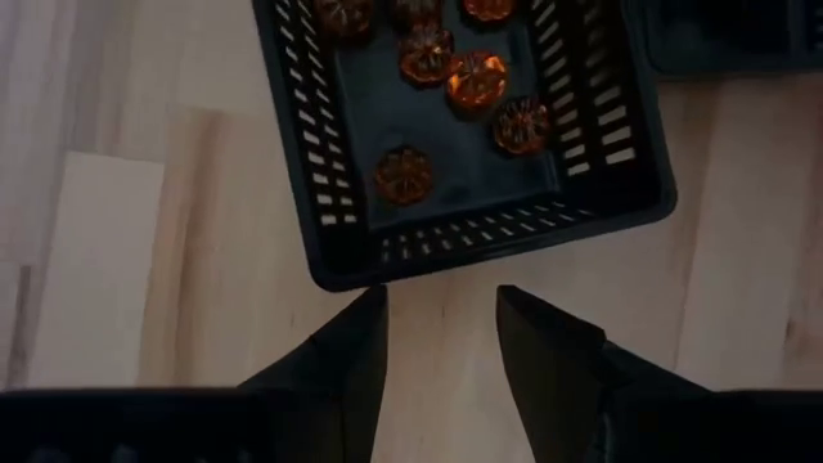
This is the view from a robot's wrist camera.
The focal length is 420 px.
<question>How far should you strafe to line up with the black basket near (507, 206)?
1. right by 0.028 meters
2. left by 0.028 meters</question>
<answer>1</answer>
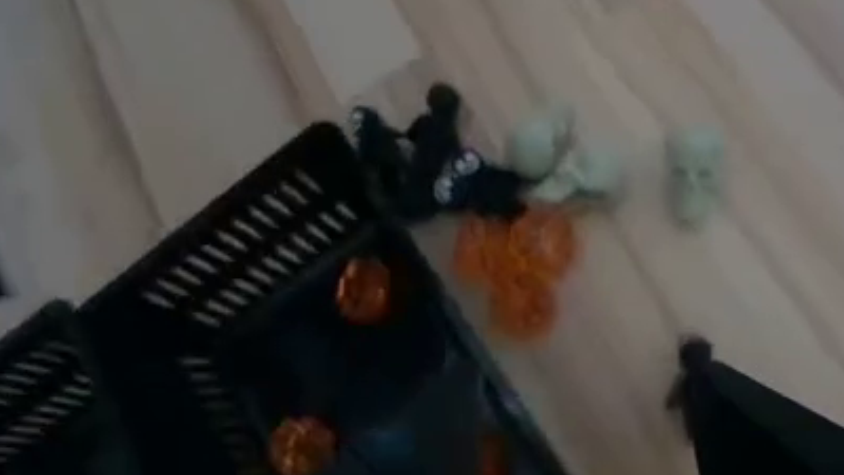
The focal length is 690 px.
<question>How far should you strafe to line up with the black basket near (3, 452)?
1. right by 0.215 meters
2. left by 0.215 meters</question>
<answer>2</answer>
